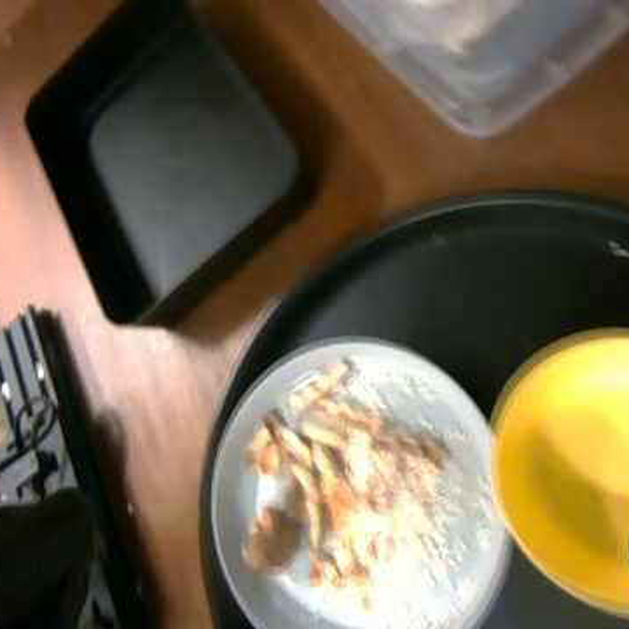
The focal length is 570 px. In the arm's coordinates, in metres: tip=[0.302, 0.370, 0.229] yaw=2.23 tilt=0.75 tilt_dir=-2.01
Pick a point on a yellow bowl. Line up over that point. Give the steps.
Yellow bowl: pixel (628, 420)
Going straight down, the gripper lands at: (520, 471)
Error right in the image ≈ 0.049 m
Error up in the image ≈ 0.024 m
Image right, in the arm's axes = (cos(yaw), sin(yaw)) = (cos(2.23), sin(2.23)) = (-0.612, 0.790)
Image up, in the arm's axes = (-sin(yaw), cos(yaw)) = (-0.790, -0.612)
Move = error right × image right + error up × image up = 0.049 × (-0.612, 0.790) + 0.024 × (-0.790, -0.612) = (-0.049, 0.024) m
New position = tip + move = (0.302, 0.370) + (-0.049, 0.024) = (0.253, 0.394) m
Length of the move = √((-0.049)² + 0.024²) = 0.055 m
Lined up before moving (within 0.02 m)? 0.055 ≥ 0.02, so no
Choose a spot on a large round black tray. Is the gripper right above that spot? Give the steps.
Large round black tray: pixel (495, 273)
Going straight down, the gripper lands at: (520, 471)
Error right in the image ≈ -0.014 m
Error up in the image ≈ 0.111 m
Image right, in the arm's axes = (cos(yaw), sin(yaw)) = (cos(2.23), sin(2.23)) = (-0.612, 0.790)
Image up, in the arm's axes = (-sin(yaw), cos(yaw)) = (-0.790, -0.612)
Move = error right × image right + error up × image up = -0.014 × (-0.612, 0.790) + 0.111 × (-0.790, -0.612) = (-0.079, -0.079) m
New position = tip + move = (0.302, 0.370) + (-0.079, -0.079) = (0.223, 0.291) m
Length of the move = √((-0.079)² + (-0.079)²) = 0.112 m
Lined up (within 0.02 m)? 0.112 ≥ 0.02, so no
